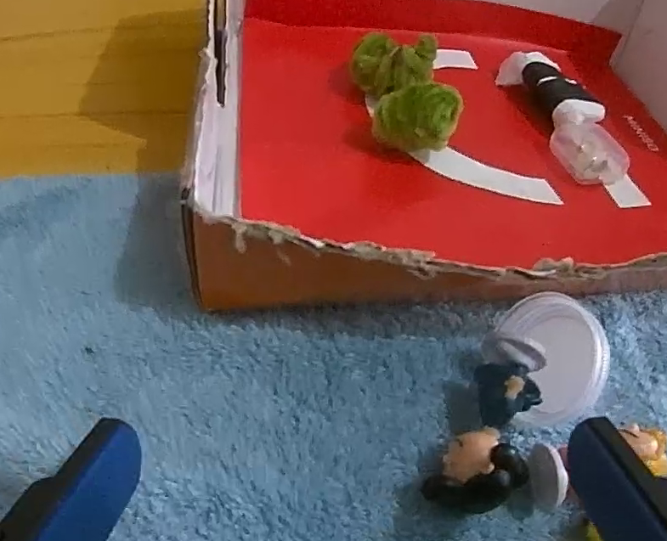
Which sits in front relative to the camera, the point at (470, 296) or the point at (445, 487)?
(1) the point at (470, 296) (2) the point at (445, 487)
-> (2) the point at (445, 487)
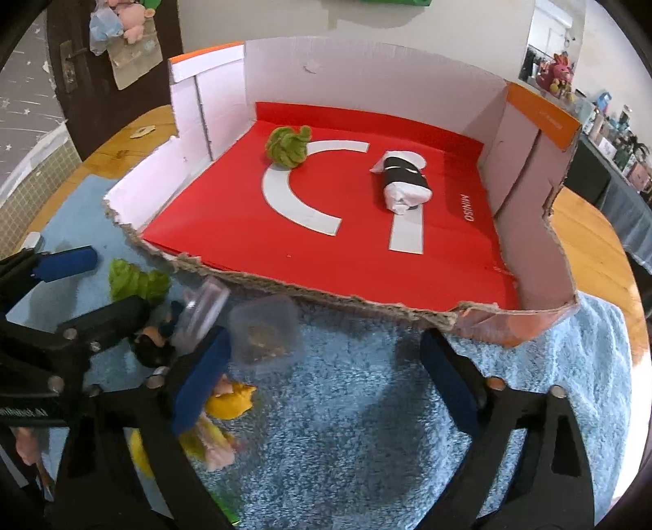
Which sits in front relative to the camera, the point at (350, 425) or the point at (136, 158)?
(1) the point at (350, 425) (2) the point at (136, 158)
-> (1) the point at (350, 425)
